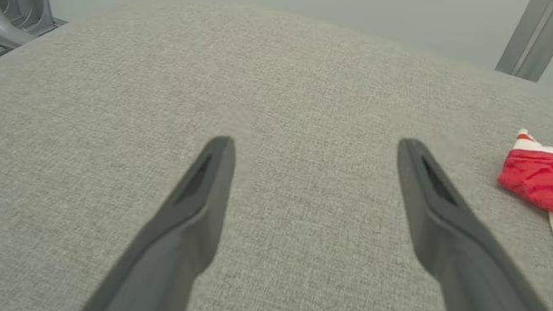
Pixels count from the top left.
(1) More than 1.4 inches between the camera and pixel (425, 242)?
Solution: yes
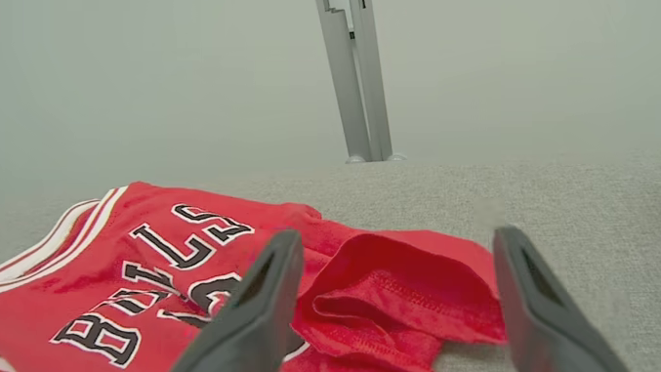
(2) More than 10 inches between the camera and pixel (544, 135)?
Solution: yes
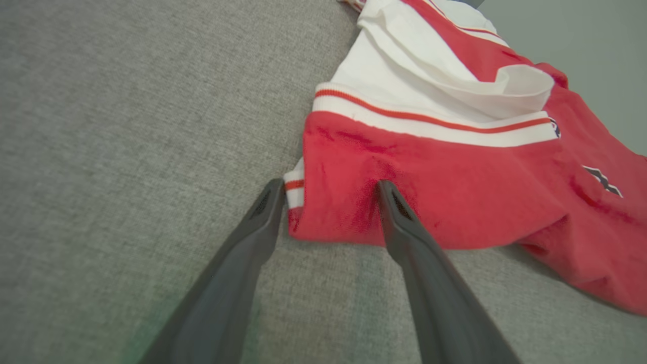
(3) More than 6.1 inches between the camera and pixel (104, 61)?
Solution: no
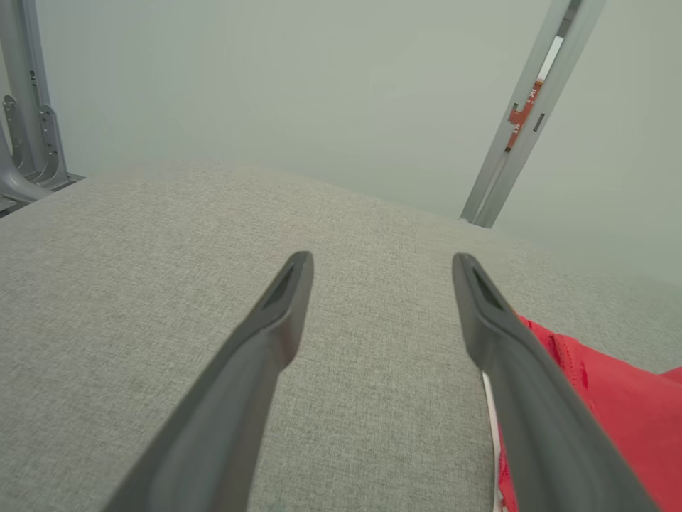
(4) More than 5 inches between the camera and pixel (121, 444)?
Solution: yes
